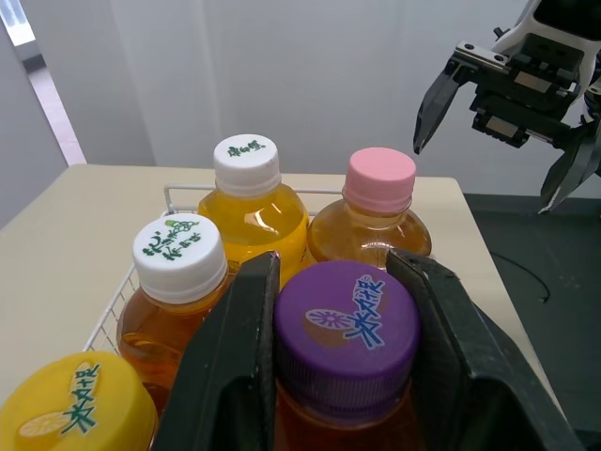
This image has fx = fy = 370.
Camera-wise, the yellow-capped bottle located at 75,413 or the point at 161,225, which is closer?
yellow-capped bottle located at 75,413
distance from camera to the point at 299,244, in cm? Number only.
17.3
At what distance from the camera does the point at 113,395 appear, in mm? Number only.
93
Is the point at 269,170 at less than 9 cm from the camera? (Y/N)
N.
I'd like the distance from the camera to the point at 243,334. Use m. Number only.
0.062
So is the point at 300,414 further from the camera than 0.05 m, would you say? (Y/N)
Y.
